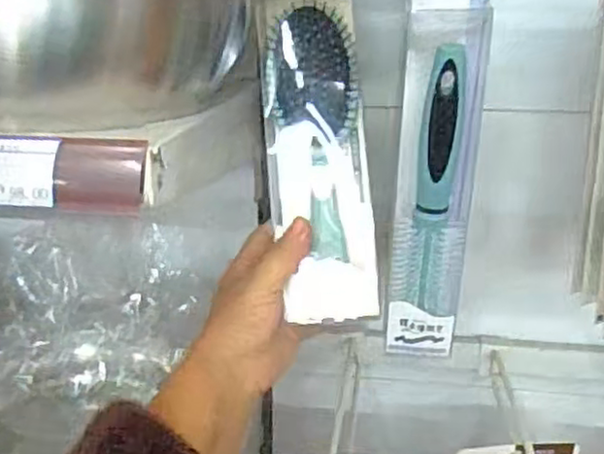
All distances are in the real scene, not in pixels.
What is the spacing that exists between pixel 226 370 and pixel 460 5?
272 millimetres

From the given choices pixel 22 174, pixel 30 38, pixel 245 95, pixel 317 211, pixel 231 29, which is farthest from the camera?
pixel 245 95

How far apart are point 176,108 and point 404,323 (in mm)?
214

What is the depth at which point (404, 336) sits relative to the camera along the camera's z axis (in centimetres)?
48.2

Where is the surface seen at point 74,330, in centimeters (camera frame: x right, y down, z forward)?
(-19.5, 8.8, 58.4)

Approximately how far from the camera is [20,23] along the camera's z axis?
40.2 centimetres

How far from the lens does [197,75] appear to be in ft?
1.51

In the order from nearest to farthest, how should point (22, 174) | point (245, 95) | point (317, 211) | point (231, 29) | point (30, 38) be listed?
point (22, 174), point (30, 38), point (231, 29), point (317, 211), point (245, 95)

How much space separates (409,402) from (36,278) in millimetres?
416

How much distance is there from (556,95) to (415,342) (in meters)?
0.31

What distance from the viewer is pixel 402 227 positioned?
18.49 inches

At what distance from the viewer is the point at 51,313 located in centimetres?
58.3

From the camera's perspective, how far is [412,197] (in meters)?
0.46

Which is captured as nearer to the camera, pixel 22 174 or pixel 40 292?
pixel 22 174

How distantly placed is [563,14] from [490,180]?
16.6cm

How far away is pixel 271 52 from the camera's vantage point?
1.692ft

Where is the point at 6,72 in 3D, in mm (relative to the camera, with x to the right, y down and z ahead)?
(-182, -95, 415)

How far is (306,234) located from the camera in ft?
1.58

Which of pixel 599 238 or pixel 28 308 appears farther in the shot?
pixel 28 308

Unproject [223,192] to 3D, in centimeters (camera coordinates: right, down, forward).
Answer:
(-6.7, -3.0, 58.5)

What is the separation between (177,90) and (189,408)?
0.21 m

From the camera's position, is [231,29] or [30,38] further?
[231,29]

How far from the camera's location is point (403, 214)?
1.534 feet
